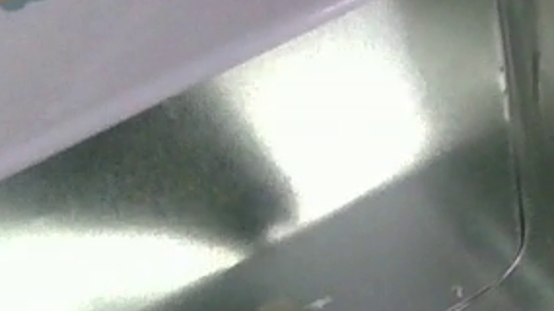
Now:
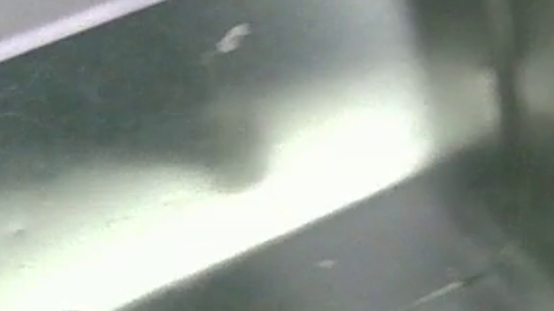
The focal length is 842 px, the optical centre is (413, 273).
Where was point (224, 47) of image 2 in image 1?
hidden
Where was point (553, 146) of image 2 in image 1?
out of view
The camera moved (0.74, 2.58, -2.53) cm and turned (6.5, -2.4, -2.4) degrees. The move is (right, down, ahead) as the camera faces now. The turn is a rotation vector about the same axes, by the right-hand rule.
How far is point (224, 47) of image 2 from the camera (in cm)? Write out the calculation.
Match in image 1: hidden, so can't triangulate
Depth by eye: about 15.2 cm
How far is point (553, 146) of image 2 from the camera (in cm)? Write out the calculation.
Match in image 1: out of view, so can't triangulate
Depth by eye: about 17.1 cm
